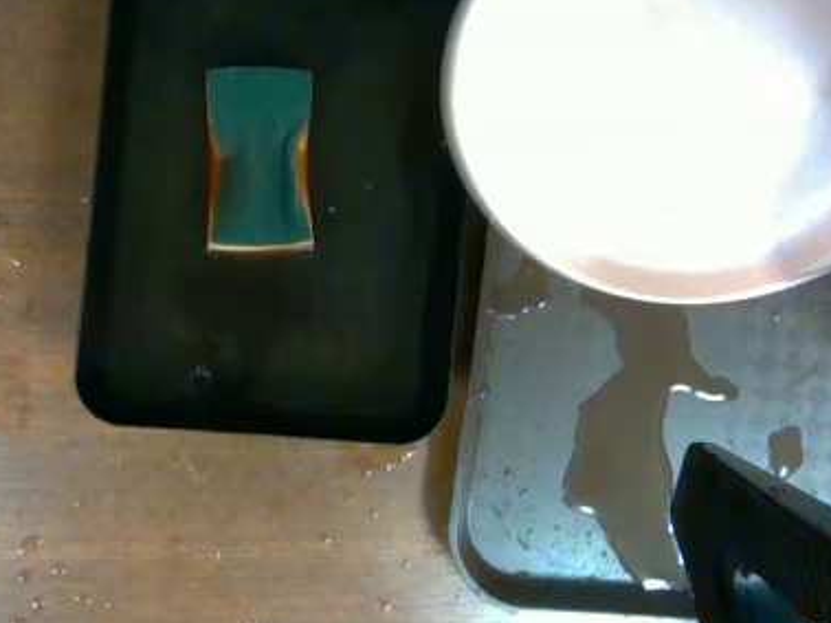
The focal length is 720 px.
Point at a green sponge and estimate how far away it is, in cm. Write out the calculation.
Position in the image: (260, 97)
Edges: (260, 67), (260, 252)
Span in the image = 252 - 67 = 185 px
True span ~ 9.5 cm
Distance from the camera = focal length * true span / span in the image = 720 * 9.5 / 185 = 37.0 cm
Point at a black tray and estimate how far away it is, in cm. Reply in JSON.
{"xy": [293, 344], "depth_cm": 39.8}
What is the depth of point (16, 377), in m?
0.383
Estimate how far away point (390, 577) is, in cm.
40.6
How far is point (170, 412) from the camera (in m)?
0.391
